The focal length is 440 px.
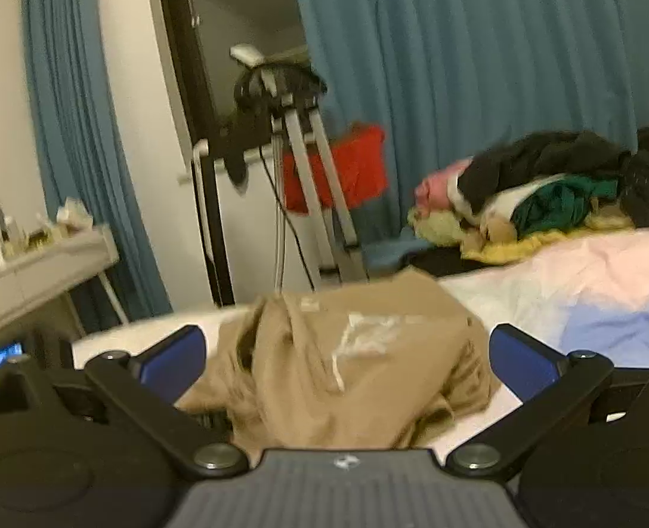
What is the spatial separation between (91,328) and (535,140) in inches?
76.67

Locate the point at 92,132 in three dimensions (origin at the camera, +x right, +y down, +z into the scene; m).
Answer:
(-1.014, -0.544, 1.663)

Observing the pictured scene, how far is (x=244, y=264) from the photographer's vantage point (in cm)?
179.3

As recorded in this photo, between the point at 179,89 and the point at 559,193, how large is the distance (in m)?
1.54

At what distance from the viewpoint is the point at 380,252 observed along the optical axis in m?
1.33

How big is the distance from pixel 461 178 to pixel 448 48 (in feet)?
1.81

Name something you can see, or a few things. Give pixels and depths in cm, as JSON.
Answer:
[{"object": "tripod", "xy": [306, 187], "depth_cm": 103.7}, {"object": "white dressing table", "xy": [2, 283], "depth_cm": 111.9}]

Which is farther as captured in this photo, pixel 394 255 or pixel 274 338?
pixel 394 255

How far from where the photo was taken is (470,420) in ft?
0.99

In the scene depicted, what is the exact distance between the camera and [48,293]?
1313 mm

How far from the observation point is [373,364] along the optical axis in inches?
12.25

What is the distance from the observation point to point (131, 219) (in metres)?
1.76

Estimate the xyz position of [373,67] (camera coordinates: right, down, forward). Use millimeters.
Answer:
(159, -652, 1368)

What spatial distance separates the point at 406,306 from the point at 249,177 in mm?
1333

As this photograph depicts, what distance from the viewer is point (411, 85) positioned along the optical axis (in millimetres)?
1388

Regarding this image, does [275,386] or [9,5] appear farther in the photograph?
[9,5]

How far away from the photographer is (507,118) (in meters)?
1.36
